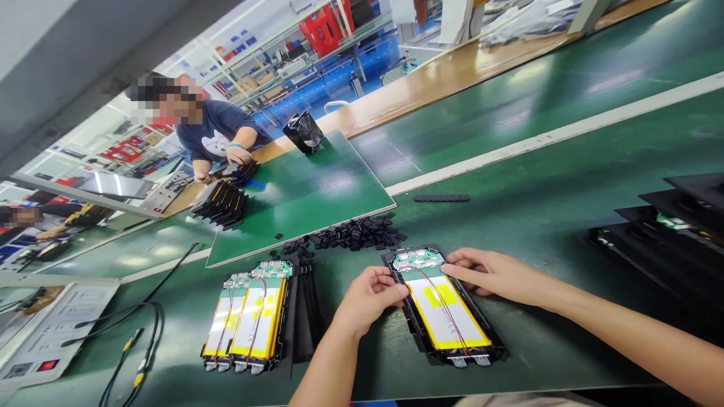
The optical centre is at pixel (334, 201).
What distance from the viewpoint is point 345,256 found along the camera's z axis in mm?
401

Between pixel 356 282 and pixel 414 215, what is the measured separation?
224 millimetres

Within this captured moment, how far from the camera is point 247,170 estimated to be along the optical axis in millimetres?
826

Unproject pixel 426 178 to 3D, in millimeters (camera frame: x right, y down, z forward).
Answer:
(228, -75, 439)

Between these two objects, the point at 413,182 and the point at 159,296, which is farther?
the point at 159,296

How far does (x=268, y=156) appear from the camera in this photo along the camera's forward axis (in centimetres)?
101.0

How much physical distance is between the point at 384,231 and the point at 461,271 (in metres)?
0.164

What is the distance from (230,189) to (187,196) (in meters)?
0.886

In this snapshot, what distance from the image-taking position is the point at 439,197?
0.396 metres

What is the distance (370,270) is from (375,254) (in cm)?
7.0

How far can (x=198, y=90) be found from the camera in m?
0.940

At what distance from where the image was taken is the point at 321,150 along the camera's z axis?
2.541 ft

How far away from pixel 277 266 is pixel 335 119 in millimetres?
3608

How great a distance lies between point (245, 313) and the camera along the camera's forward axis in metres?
0.272

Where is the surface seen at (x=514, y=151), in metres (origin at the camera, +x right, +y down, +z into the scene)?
(0.398, -0.147, 0.391)

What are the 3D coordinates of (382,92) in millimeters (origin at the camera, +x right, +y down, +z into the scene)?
(539, -1649, 2013)

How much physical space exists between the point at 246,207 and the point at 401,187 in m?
0.560

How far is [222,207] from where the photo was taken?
581 mm

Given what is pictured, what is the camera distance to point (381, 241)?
1.238 feet
